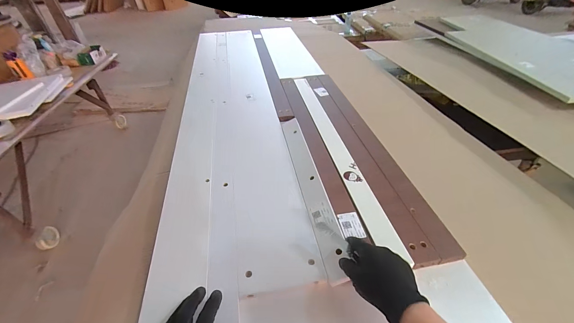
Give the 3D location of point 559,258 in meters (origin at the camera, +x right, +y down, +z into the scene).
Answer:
(0.619, 0.221, 0.586)

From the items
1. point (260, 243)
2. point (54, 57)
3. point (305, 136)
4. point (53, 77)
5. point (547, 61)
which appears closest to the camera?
point (260, 243)

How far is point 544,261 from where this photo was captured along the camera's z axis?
24.10 inches

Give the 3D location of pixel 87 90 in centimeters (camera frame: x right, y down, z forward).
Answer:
(-154.3, -54.7, 199.2)

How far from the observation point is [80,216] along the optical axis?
163.0cm

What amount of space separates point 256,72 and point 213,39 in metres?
0.488

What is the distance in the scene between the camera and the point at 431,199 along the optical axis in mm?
876

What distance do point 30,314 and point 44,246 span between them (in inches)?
13.30

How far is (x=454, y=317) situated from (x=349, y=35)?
8.762ft

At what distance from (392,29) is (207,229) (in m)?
1.885

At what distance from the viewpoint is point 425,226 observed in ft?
1.630

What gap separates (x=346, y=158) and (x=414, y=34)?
5.130 feet

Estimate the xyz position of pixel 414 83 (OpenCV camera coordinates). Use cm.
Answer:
(68.3, -41.9, 137.7)

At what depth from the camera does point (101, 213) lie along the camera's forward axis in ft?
5.508

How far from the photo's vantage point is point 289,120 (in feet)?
2.541

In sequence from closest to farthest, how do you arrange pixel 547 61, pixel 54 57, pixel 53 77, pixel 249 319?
pixel 249 319 → pixel 547 61 → pixel 53 77 → pixel 54 57

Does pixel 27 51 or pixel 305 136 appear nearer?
pixel 305 136

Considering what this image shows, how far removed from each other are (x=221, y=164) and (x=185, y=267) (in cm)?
26.9

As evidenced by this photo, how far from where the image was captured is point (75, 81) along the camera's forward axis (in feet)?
5.602

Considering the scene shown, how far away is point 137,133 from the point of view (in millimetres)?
2204

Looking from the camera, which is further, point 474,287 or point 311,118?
point 311,118

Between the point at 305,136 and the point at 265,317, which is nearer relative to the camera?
the point at 265,317

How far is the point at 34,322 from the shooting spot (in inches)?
48.22
